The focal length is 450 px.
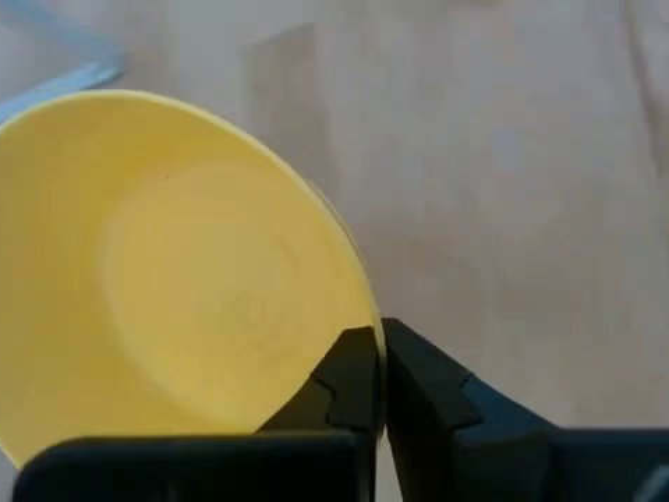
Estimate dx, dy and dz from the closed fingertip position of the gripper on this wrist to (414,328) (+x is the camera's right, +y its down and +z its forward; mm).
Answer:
(31, 18, 112)

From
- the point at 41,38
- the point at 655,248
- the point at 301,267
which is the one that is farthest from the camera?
the point at 41,38

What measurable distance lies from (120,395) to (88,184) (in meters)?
0.070

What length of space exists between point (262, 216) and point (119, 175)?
4.5 cm

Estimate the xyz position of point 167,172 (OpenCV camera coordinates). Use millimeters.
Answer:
(-51, -24, 137)

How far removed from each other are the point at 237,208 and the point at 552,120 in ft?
0.485

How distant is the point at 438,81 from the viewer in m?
0.218

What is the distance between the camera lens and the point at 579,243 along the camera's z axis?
19.7 centimetres

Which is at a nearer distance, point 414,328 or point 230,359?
point 230,359

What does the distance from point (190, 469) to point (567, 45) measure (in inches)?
8.92

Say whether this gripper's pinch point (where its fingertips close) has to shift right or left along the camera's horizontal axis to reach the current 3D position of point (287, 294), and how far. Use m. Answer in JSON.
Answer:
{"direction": "left", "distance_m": 0.023}

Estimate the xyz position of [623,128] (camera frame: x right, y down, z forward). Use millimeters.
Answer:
(122, -51, 191)

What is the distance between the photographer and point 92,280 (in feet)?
0.492

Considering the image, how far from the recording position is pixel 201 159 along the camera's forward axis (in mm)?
133

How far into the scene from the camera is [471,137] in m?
0.213

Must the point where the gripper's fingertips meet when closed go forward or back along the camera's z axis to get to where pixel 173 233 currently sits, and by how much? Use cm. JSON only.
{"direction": "forward", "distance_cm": 3.5}

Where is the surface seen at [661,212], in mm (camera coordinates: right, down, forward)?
(135, -16, 186)

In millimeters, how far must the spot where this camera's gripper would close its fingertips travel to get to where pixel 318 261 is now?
33

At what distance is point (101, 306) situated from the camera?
0.500ft

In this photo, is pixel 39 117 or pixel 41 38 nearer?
pixel 39 117

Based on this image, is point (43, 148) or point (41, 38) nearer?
point (43, 148)

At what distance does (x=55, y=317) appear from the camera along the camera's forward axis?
5.68 inches

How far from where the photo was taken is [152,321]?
6.04 inches

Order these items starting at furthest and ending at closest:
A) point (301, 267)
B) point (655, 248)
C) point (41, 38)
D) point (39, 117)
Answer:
point (41, 38)
point (655, 248)
point (301, 267)
point (39, 117)

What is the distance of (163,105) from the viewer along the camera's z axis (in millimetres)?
105

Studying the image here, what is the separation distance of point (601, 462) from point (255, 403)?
0.130m
